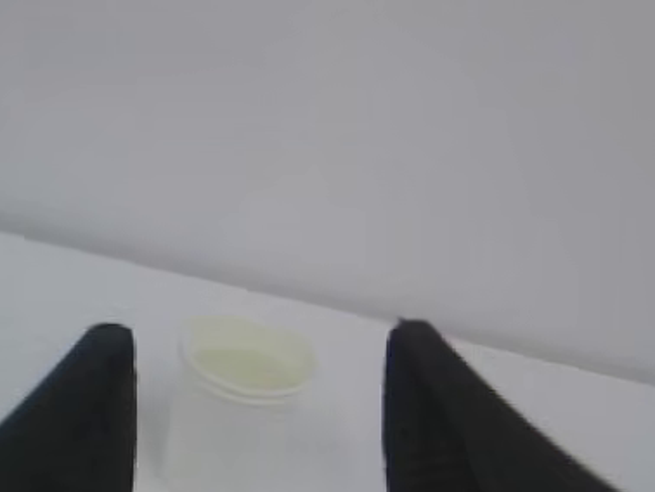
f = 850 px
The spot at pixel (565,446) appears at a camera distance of 663 mm.
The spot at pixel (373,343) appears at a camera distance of 704 mm.
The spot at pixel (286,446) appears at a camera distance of 551 mm.
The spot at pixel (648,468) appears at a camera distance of 670 mm.
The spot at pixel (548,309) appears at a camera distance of 756 mm.
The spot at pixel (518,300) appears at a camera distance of 749 mm.
